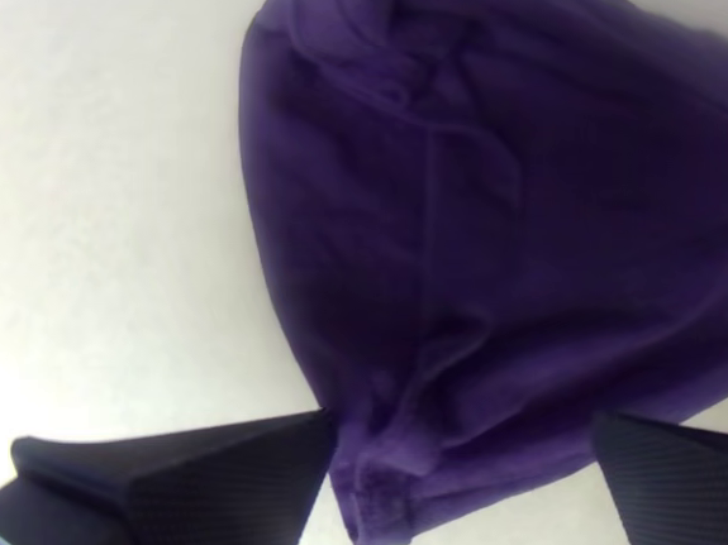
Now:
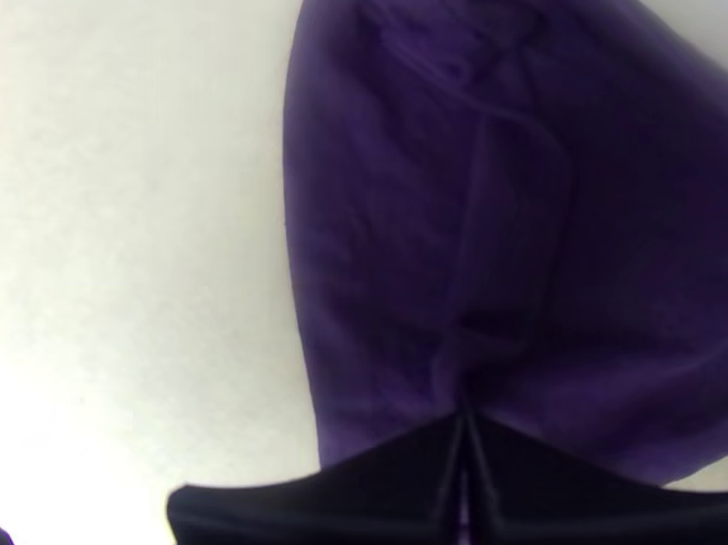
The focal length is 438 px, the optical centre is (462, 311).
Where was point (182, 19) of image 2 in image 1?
[138, 93]
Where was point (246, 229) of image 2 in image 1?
[234, 281]
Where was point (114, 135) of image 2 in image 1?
[102, 218]
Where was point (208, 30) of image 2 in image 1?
[163, 100]
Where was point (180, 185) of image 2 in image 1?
[169, 252]
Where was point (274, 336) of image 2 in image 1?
[275, 370]
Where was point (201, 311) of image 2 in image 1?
[210, 359]
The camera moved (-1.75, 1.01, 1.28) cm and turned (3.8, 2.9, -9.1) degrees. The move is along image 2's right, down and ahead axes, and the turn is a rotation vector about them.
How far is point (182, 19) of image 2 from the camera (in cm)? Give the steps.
Same point in image 1: (138, 93)
Lens distortion: too large to triangulate
Depth ≈ 11.4 cm
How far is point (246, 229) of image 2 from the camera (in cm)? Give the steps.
Same point in image 1: (234, 281)
Lens distortion: too large to triangulate
Depth ≈ 11.7 cm
